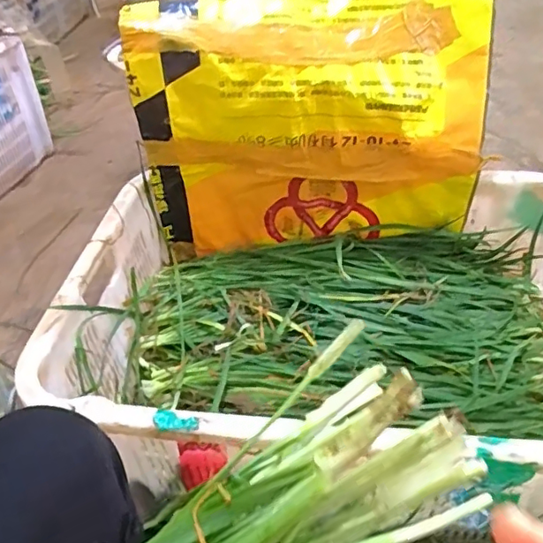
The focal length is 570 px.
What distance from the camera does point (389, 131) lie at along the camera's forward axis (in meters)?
0.801

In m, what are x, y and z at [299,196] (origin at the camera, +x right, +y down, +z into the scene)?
(0.045, -0.120, 0.905)

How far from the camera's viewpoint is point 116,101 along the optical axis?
81.90 inches

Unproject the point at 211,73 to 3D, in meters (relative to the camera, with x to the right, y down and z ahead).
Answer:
(-0.082, -0.270, 0.774)

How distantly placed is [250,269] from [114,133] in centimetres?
108.3

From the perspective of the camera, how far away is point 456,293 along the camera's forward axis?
0.861 meters

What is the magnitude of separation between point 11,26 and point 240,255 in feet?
3.460

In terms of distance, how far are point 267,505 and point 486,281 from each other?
0.713 meters

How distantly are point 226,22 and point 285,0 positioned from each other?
3.42 inches

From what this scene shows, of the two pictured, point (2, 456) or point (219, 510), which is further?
point (2, 456)

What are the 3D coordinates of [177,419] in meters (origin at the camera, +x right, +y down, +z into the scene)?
(-0.092, 0.146, 0.563)

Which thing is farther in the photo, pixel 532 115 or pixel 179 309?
pixel 532 115

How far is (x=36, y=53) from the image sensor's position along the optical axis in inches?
84.47

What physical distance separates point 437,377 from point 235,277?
35.8 cm

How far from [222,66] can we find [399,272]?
0.412 m

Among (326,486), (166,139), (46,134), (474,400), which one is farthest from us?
(46,134)

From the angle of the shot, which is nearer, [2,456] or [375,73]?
[2,456]

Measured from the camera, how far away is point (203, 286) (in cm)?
93.8

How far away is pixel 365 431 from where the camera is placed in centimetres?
25.4

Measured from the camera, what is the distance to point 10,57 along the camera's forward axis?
155.1cm

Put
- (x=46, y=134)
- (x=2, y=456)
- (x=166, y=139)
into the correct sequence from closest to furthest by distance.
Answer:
(x=2, y=456)
(x=166, y=139)
(x=46, y=134)

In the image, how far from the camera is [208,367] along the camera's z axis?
2.696 feet

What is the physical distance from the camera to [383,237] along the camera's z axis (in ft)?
3.032
